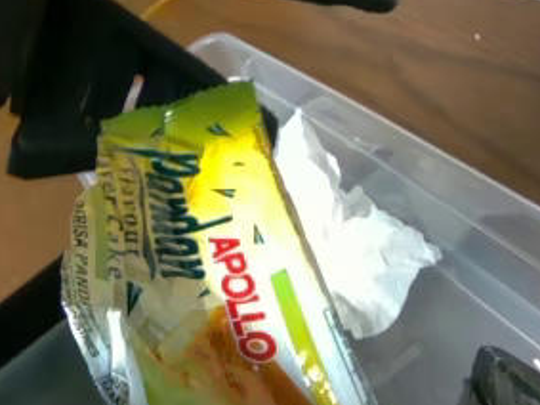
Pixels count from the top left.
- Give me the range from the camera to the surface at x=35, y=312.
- ~42.0cm
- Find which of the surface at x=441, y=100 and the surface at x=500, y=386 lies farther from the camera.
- the surface at x=441, y=100
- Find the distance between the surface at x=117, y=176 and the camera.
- ~14.8cm
